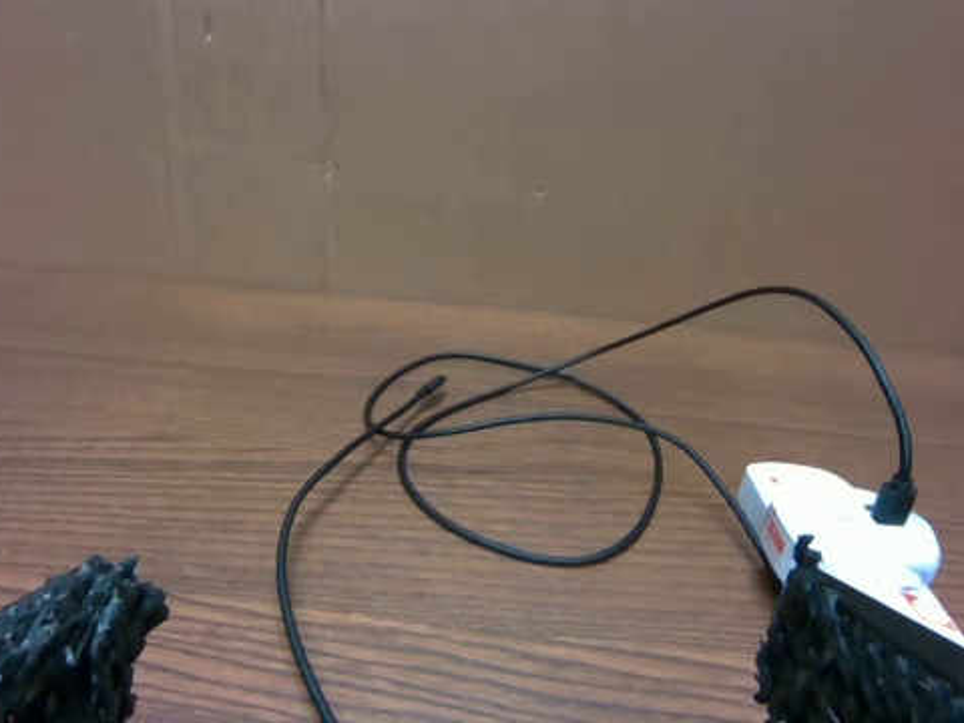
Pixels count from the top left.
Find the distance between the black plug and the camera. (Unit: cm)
About 29 centimetres.
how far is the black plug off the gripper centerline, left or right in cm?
19 centimetres to the right.
